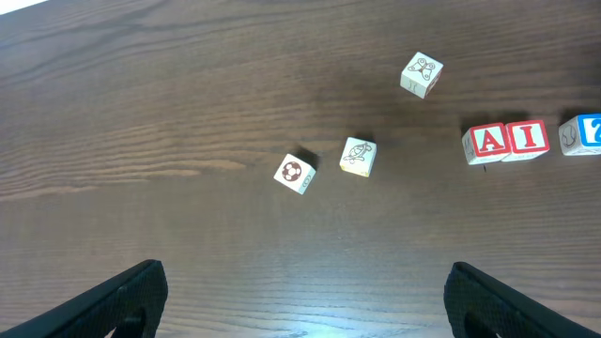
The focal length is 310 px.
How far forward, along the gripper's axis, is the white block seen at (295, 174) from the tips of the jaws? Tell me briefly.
Roughly 21.0 centimetres.

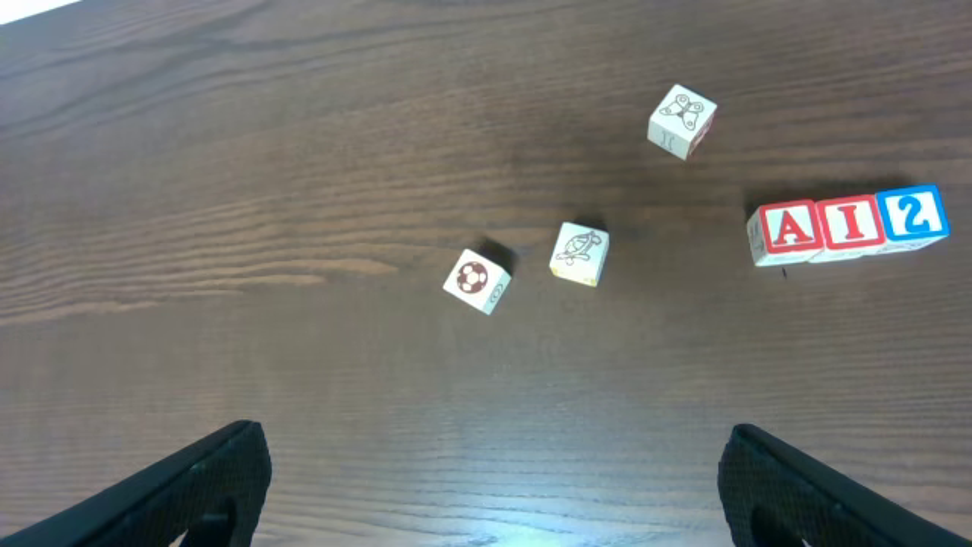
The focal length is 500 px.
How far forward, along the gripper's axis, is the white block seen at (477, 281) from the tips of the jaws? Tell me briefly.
Roughly 21.1 centimetres.

